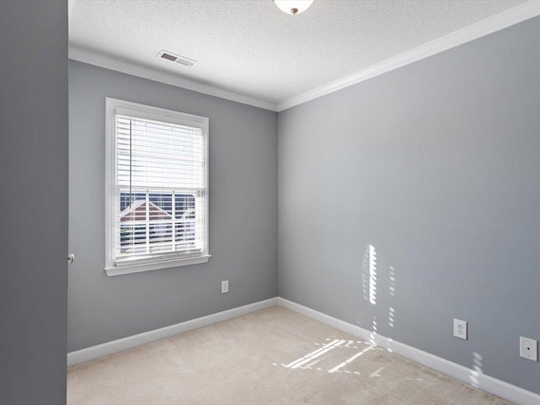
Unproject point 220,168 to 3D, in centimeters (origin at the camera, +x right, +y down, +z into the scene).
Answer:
(-54, -37, 337)

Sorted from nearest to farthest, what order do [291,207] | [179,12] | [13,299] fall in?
[13,299] → [179,12] → [291,207]

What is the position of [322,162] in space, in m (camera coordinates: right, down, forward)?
(0.57, -0.43, 3.35)

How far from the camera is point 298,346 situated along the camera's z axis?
9.09 ft

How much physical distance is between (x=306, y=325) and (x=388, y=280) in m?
1.04

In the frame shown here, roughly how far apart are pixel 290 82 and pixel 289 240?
5.86 feet

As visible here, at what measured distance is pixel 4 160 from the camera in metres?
0.60

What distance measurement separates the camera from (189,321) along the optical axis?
10.2 feet

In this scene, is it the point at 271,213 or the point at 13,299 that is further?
the point at 271,213

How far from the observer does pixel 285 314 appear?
3.56 m

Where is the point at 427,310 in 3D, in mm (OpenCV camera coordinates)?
(1253, 860, 2463)

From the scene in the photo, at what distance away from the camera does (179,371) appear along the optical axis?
2362mm

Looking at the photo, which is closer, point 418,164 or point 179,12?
point 179,12

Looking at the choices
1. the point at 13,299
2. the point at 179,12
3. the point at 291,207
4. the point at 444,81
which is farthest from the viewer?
the point at 291,207

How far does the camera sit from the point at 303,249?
11.7 ft

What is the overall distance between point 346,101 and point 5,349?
310cm

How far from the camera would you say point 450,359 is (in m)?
2.32

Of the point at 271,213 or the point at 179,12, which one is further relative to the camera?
the point at 271,213

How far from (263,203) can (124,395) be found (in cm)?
230

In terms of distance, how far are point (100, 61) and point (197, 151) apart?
113cm

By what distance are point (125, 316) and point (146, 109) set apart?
1868mm

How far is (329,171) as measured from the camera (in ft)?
10.8

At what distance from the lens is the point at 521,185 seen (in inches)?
79.1
